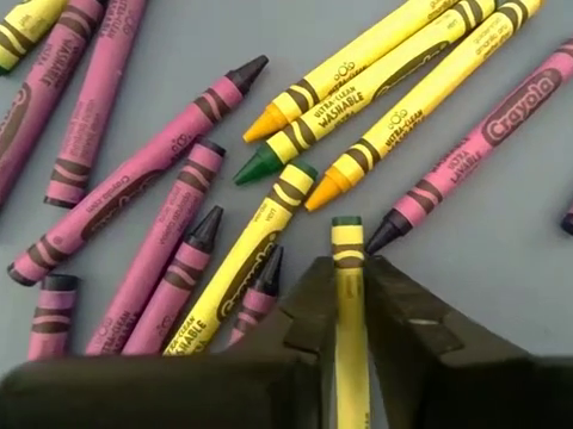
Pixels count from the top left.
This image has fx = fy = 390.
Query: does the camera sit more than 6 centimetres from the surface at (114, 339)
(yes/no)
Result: yes
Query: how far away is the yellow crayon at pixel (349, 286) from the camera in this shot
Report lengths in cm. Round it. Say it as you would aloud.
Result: ten centimetres
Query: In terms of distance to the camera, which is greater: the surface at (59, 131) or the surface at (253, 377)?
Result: the surface at (59, 131)
